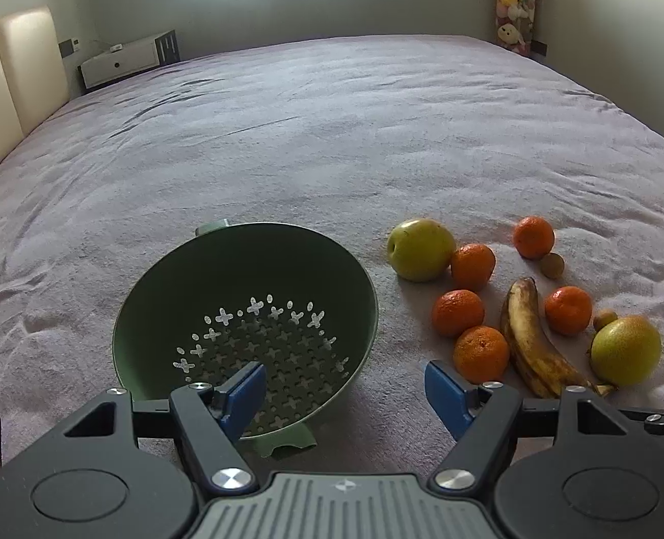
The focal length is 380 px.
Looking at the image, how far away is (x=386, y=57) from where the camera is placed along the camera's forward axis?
3.414 ft

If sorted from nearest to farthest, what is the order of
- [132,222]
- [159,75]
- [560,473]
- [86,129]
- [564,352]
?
[560,473]
[564,352]
[132,222]
[86,129]
[159,75]

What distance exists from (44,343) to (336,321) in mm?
337

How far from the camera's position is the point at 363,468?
24.2cm

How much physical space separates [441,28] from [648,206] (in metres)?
2.125

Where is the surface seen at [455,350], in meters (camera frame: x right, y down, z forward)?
(0.099, 0.065, 0.290)

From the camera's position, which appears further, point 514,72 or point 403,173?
point 514,72

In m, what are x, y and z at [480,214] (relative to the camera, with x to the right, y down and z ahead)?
(0.179, -0.067, 0.432)

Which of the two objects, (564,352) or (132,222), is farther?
(132,222)

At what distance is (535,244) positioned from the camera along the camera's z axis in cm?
36.2

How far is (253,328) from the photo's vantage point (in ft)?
1.130

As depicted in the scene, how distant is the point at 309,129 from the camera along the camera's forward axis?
66.1cm

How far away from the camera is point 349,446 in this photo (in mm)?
255

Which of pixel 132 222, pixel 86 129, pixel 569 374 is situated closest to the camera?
pixel 569 374

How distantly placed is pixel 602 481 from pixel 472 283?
30.7 cm

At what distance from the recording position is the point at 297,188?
511mm

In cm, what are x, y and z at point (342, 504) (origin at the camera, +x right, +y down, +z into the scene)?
(0.1, 3.9, 5.5)

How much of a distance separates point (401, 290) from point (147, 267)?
0.292 m

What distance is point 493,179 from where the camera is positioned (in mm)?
492

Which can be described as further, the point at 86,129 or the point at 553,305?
the point at 86,129

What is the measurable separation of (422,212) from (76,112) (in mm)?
1360

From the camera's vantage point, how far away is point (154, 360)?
0.280 m

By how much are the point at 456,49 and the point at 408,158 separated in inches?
35.49
